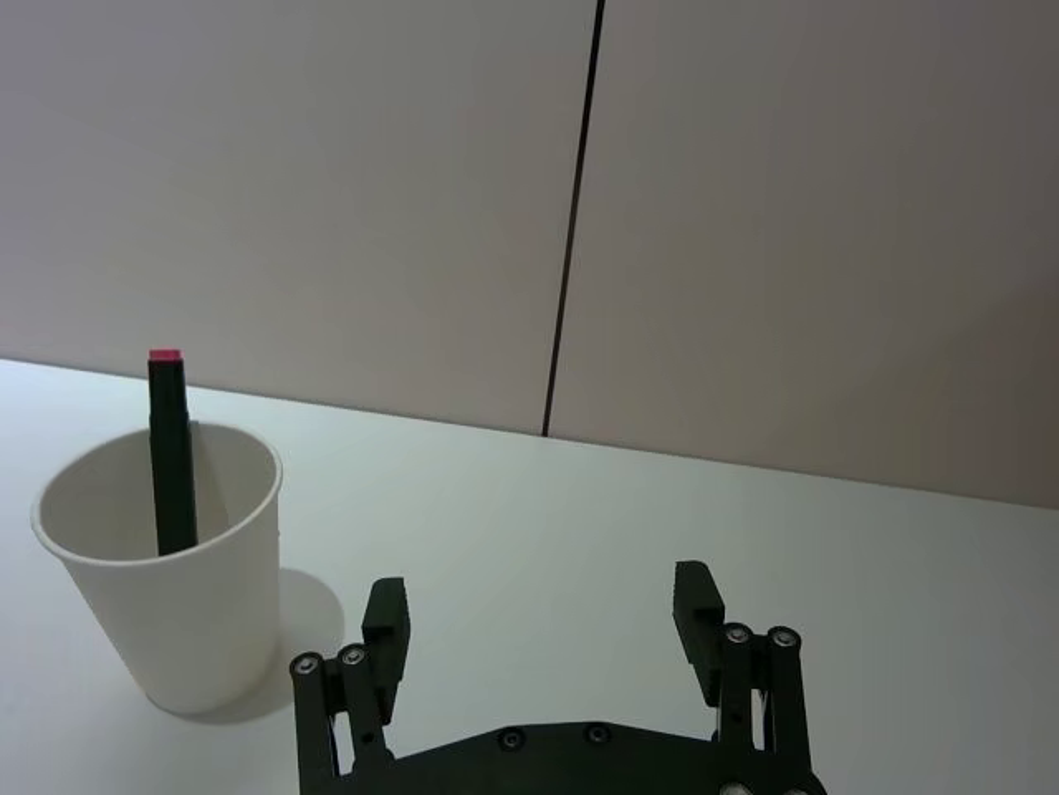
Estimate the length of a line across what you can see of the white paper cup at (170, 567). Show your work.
Actual size ≈ 8.2 cm
Opposite edges: (97, 618), (276, 496)
Apparent size = sqrt((276 - 97)^2 + (618 - 496)^2) = 217 px
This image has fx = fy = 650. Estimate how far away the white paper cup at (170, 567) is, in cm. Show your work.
Distance = focal length * actual size / apparent size = 650 * 8.2 / 217 = 24.6 cm
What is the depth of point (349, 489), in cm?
44.1
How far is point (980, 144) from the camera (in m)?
0.353
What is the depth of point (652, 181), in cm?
39.0
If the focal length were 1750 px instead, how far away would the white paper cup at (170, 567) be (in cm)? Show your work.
Distance = focal length * actual size / apparent size = 1750 * 8.2 / 217 = 66.1 cm
